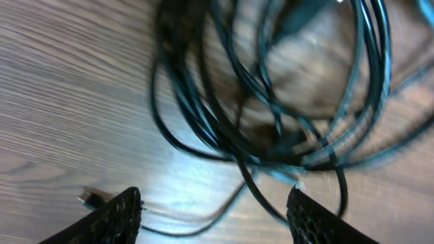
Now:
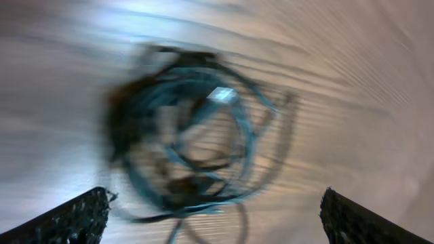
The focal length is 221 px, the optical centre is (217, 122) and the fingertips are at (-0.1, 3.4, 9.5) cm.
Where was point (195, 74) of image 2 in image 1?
out of view
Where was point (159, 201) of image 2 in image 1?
[216, 136]
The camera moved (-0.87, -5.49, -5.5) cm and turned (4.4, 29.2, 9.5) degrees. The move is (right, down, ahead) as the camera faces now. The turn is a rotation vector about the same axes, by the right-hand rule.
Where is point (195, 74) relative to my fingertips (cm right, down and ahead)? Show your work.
Same point in image 1: out of view, so can't triangulate
Depth: about 17.2 cm
Right of the camera = (x - centre x) * depth / focal length = (195 - 217) * 17.2 / 221 = -1.7 cm
Down from the camera = (y - centre y) * depth / focal length = (74 - 122) * 17.2 / 221 = -3.7 cm
From the fingertips = (right, down, depth) - fingertips = (-1.7, -3.7, 17.2) - (-0.1, 3.4, 9.5) = (-1.6, -7.1, 7.7) cm
Between the fingers? no
